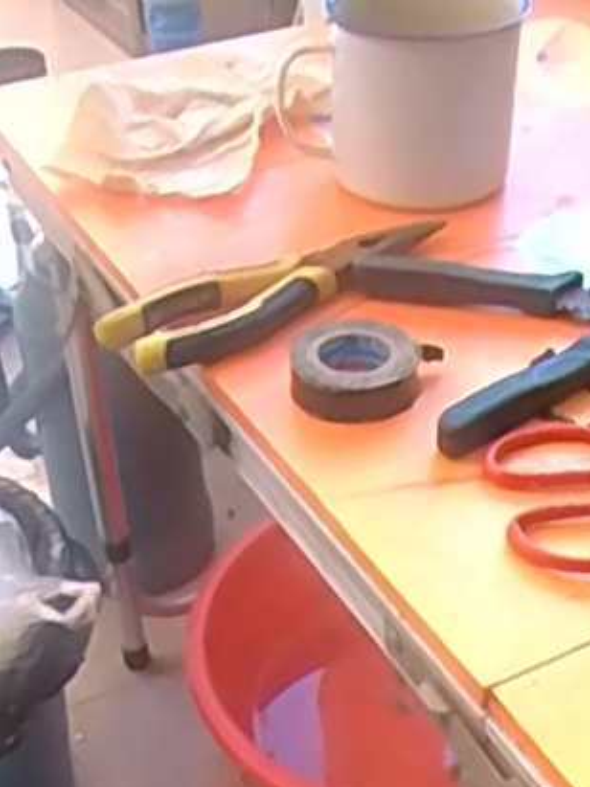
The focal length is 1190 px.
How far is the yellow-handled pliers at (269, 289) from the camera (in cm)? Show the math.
Opposite edges: (95, 340), (443, 224)
Actual size parallel to the image plane ~ 17.3 cm
Apparent size = sqrt((443 - 95)**2 + (340 - 224)**2) = 367 px
Depth = focal length * actual size / apparent size = 1190 * 17.3 / 367 = 56.1 cm
